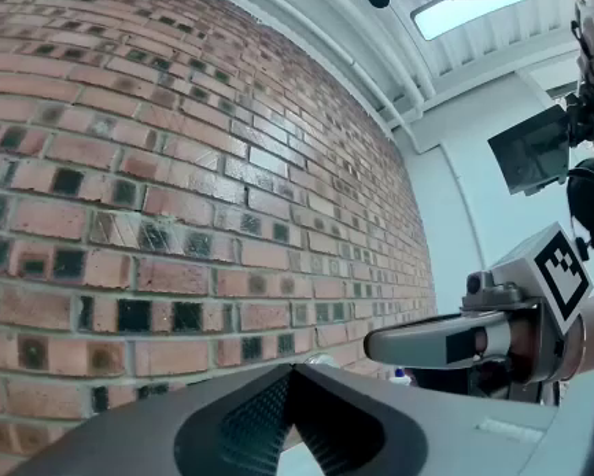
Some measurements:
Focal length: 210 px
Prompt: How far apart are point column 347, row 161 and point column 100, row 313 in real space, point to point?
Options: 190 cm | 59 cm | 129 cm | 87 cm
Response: 87 cm

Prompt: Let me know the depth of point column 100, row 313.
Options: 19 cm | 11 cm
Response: 19 cm

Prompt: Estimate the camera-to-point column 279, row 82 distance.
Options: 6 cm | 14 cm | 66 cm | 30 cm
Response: 66 cm

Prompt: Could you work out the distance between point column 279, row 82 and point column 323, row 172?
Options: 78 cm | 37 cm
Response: 37 cm

